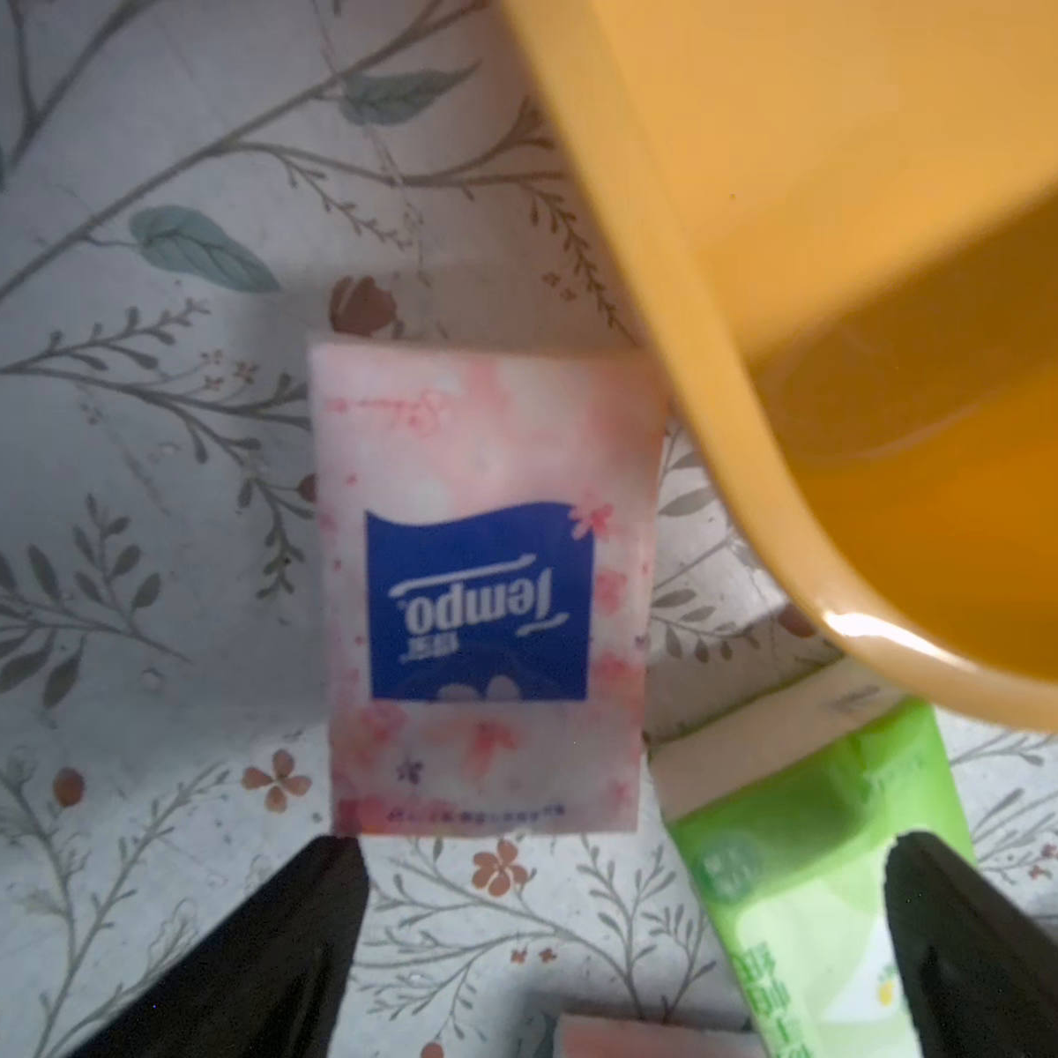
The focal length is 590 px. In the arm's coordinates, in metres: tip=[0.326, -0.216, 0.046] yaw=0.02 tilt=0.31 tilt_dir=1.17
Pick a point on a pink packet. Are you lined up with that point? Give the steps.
Pink packet: pixel (484, 460)
Going straight down, the gripper lands at: (612, 844)
Gap right in the picture ≈ -0.018 m
Gap up in the picture ≈ 0.060 m
Picture right, in the arm's axes = (cos(yaw), sin(yaw)) = (cos(0.02), sin(0.02)) = (1.000, 0.020)
Picture up, in the arm's axes = (-sin(yaw), cos(yaw)) = (-0.020, 1.000)
Move = gap right × picture right + gap up × picture up = -0.018 × (1.000, 0.020) + 0.060 × (-0.020, 1.000) = (-0.019, 0.060) m
Target = tip + move = (0.326, -0.216) + (-0.019, 0.060) = (0.307, -0.156) m
Length of the move = √((-0.019)² + 0.060²) = 0.063 m
Lined up (within 0.02 m)? 0.063 ≥ 0.02, so no
